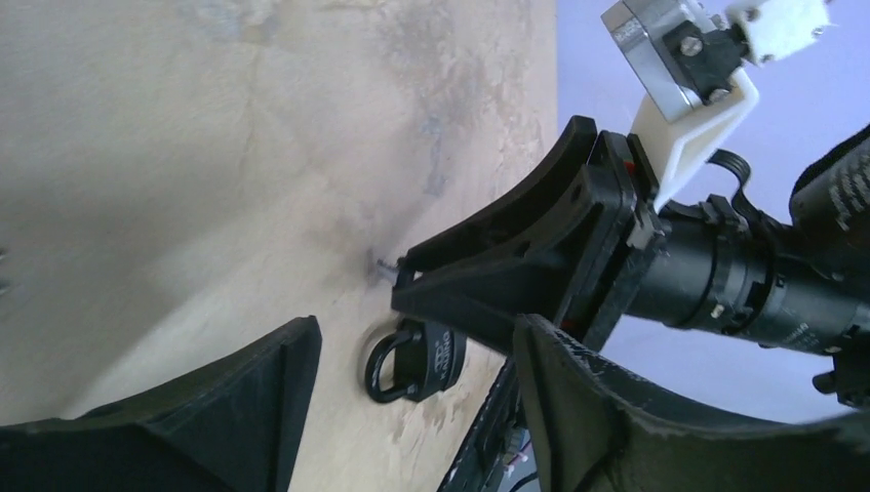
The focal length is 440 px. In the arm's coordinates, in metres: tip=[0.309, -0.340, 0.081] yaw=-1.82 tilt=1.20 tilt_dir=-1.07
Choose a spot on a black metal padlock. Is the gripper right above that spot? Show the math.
Black metal padlock: pixel (427, 343)
Going straight down, the gripper lands at: (263, 297)
Offset right in the image ≈ 0.101 m
Offset up in the image ≈ -0.049 m
Image right, in the arm's axes = (cos(yaw), sin(yaw)) = (cos(-1.82), sin(-1.82)) = (-0.247, -0.969)
Image up, in the arm's axes = (-sin(yaw), cos(yaw)) = (0.969, -0.247)
Move = offset right * image right + offset up * image up = 0.101 * (-0.247, -0.969) + (-0.049) * (0.969, -0.247) = (-0.072, -0.086) m
New position = tip + move = (0.309, -0.340) + (-0.072, -0.086) = (0.237, -0.426) m
Distance to move = sqrt((-0.072)^2 + (-0.086)^2) = 0.112 m
Lined up (within 0.02 m)? 0.112 >= 0.02, so no
